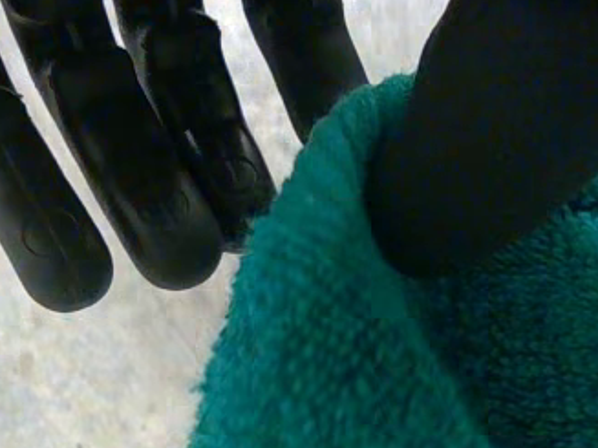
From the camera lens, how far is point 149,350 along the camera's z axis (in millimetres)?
626

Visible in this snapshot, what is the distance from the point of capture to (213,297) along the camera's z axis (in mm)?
658

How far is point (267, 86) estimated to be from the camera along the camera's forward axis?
72.8cm

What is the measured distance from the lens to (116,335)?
62.0cm
